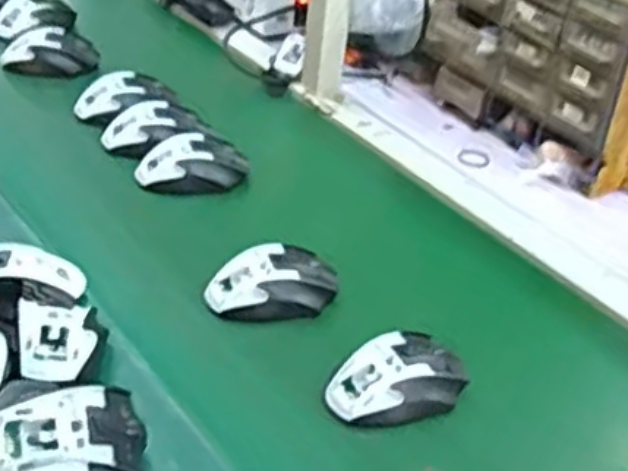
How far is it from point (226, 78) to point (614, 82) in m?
0.526

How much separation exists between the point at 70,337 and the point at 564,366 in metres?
0.415

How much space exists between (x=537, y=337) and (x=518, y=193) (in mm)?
249

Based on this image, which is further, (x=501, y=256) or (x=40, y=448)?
(x=501, y=256)

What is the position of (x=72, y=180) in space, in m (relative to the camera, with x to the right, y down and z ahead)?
(-0.257, -0.058, 0.972)

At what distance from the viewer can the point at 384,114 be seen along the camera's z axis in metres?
1.147

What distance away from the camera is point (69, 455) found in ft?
1.842

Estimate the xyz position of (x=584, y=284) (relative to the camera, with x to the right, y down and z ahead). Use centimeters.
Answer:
(26.6, 4.8, 88.0)

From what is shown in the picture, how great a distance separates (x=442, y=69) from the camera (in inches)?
46.08

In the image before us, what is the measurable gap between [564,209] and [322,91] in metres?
0.347

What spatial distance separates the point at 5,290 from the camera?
0.740 metres

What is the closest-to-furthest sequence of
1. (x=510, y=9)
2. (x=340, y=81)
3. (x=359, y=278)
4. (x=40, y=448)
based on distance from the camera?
(x=40, y=448) < (x=359, y=278) < (x=510, y=9) < (x=340, y=81)

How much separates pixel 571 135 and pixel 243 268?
43.5 cm

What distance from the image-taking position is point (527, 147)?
1068 mm

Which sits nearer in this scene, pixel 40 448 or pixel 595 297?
pixel 40 448

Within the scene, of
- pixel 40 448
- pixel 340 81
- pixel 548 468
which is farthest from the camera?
pixel 340 81

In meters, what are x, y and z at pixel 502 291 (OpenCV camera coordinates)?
(0.180, 0.054, 0.852)

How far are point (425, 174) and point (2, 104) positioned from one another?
1.666ft

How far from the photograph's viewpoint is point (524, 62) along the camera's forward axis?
1056 millimetres

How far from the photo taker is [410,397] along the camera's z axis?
69.7 cm

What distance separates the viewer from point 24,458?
554 mm

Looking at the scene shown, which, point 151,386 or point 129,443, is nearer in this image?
point 129,443

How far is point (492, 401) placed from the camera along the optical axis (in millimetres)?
756
